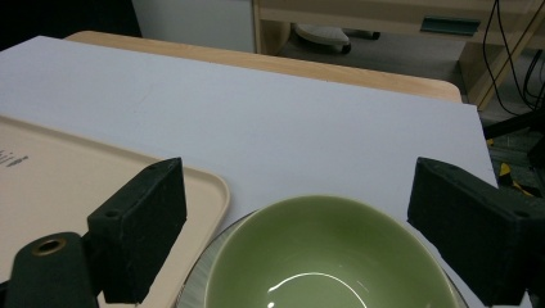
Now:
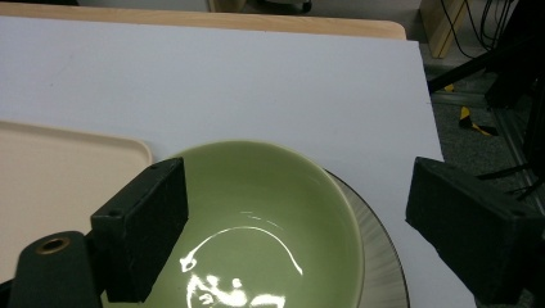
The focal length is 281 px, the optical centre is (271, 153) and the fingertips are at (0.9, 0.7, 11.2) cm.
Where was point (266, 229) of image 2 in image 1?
[335, 275]
